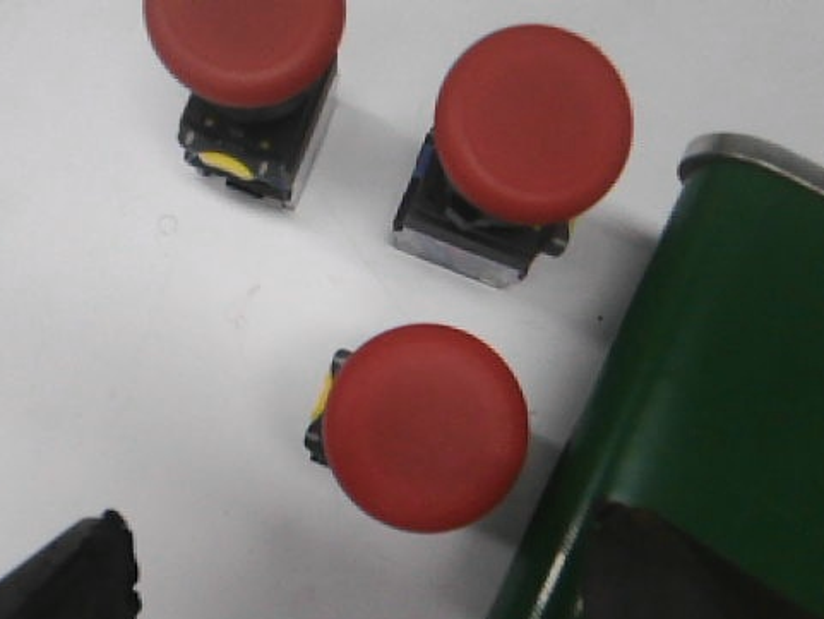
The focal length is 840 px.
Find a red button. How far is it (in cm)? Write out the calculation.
Location: (533, 129)
Edges: (435, 125), (631, 125)
Span in the image = 631 - 435 = 196 px
Real span: about 3.8 cm
Depth = focal length * real span / span in the image = 840 * 3.8 / 196 = 16.3 cm
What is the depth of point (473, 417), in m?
0.154
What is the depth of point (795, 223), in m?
0.166
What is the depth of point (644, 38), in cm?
24.3
